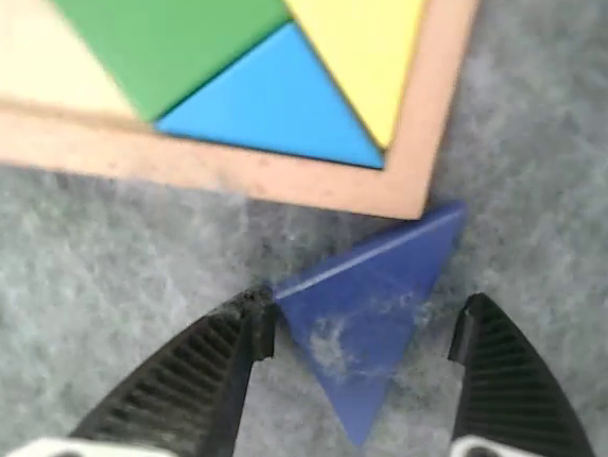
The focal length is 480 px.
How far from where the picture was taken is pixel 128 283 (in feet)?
0.389

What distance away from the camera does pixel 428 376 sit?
129 millimetres

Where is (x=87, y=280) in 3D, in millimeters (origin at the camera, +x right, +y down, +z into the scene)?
(-53, 13, 118)

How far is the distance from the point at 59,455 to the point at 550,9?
12.4 cm

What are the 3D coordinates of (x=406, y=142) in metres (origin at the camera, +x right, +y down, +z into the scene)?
(0.022, -0.018, 0.102)

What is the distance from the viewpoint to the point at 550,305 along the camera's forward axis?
12.4 cm

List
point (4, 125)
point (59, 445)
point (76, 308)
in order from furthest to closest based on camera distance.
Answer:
point (76, 308) → point (4, 125) → point (59, 445)

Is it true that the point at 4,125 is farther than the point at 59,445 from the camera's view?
Yes

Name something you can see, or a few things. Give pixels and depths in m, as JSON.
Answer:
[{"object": "dark blue triangle", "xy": [370, 309], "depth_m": 0.117}]

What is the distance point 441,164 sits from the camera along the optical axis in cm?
11.2

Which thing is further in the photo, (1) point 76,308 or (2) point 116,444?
(1) point 76,308

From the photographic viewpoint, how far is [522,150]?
112 mm

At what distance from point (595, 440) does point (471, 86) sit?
10.5 centimetres

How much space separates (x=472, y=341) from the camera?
0.105 meters

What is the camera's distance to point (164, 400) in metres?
0.088

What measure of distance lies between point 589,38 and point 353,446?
116 mm

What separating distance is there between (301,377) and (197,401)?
45mm

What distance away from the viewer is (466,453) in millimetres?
76
